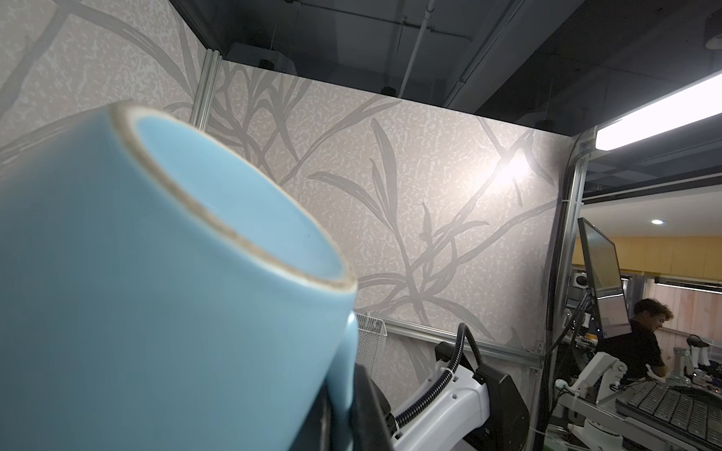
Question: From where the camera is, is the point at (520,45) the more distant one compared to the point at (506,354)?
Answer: Yes

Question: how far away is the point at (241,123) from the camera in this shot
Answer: 78.8 centimeters

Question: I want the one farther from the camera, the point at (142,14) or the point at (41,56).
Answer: The point at (142,14)

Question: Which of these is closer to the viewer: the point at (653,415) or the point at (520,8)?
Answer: The point at (653,415)

